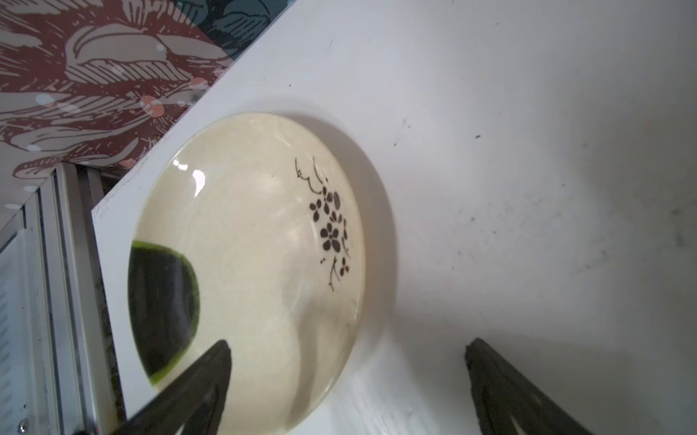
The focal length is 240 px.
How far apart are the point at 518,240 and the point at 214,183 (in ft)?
0.502

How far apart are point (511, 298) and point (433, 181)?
0.052 metres

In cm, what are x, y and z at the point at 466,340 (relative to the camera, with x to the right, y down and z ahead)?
(4.6, 4.7, 9.5)

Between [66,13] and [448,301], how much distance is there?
0.287 metres

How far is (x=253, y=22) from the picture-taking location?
21.7 centimetres

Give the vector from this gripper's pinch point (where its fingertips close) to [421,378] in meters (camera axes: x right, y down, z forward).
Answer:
(0.031, 0.012, 0.004)

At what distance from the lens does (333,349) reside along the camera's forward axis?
0.328 feet

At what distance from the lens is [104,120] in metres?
0.224

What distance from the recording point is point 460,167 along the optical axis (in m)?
0.104

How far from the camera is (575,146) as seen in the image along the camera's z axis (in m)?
0.090

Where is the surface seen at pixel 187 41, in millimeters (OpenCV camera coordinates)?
(-136, -136, 208)

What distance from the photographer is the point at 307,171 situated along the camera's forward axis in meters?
0.124

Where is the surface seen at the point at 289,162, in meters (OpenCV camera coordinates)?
(-0.030, -0.024, 0.127)

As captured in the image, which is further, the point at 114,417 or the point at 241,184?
the point at 114,417

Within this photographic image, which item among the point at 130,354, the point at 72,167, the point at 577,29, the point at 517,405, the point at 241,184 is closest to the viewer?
the point at 517,405

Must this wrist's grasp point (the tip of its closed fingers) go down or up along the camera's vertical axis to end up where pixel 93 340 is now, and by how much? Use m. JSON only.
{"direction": "down", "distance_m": 0.041}

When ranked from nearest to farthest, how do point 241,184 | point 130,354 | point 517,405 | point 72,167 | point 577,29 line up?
point 517,405, point 577,29, point 241,184, point 130,354, point 72,167

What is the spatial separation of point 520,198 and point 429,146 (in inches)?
1.60

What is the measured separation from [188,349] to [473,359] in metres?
0.146

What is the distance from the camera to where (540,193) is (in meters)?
0.092

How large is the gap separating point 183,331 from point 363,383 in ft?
0.351

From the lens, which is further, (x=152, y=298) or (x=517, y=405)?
(x=152, y=298)

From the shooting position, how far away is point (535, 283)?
0.090 meters

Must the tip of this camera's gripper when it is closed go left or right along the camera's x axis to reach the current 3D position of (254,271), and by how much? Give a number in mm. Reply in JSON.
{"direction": "left", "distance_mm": 49}

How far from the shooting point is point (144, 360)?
0.135 metres

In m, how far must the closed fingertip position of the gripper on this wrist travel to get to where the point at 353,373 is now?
0.023
